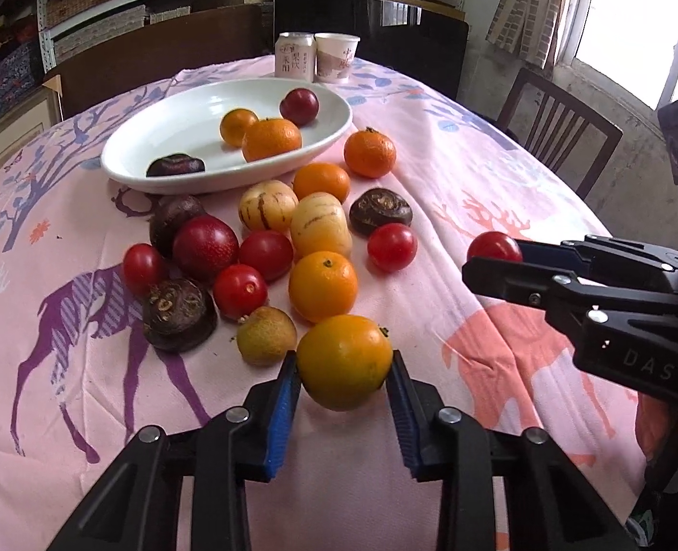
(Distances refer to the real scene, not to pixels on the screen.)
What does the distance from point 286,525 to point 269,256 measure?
0.448 ft

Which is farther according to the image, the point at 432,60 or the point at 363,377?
the point at 432,60

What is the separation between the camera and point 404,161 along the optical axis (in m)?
0.27

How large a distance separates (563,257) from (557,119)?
0.82 metres

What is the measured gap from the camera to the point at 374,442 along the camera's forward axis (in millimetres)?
120

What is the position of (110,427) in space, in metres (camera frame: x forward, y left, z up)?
(0.106, 0.122, -0.078)

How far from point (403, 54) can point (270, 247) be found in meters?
1.36

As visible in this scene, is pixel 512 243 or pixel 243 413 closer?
pixel 243 413

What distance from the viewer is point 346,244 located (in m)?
0.17

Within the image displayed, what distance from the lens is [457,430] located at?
0.07m

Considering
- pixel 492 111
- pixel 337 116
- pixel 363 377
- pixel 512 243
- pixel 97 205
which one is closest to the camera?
pixel 363 377

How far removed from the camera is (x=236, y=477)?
0.179 ft

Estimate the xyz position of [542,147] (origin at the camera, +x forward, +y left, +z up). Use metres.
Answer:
(0.661, -0.595, 0.385)

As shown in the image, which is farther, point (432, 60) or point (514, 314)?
point (432, 60)

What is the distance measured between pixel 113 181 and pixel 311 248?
0.23 m

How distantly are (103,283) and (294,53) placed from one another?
402 mm

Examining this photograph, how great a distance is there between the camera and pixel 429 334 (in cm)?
15.8

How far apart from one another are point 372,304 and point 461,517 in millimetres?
131

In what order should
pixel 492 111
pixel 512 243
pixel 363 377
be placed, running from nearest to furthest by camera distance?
pixel 363 377 < pixel 512 243 < pixel 492 111

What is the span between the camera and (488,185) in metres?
0.27

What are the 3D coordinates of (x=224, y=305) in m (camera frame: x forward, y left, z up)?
(0.141, 0.058, -0.015)

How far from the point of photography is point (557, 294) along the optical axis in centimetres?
8.7

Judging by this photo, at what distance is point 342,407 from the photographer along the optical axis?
10.6cm
